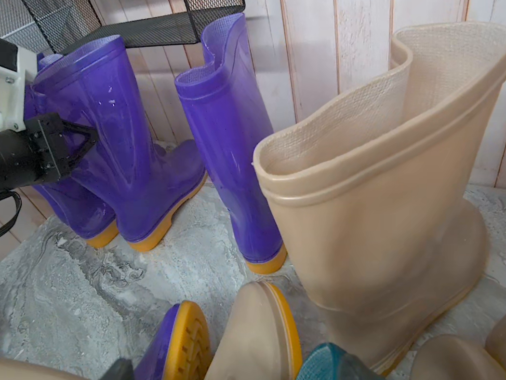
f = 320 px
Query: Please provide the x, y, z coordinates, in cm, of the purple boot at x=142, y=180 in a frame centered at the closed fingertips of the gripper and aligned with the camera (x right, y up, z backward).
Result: -14.9, 6.7, -40.6
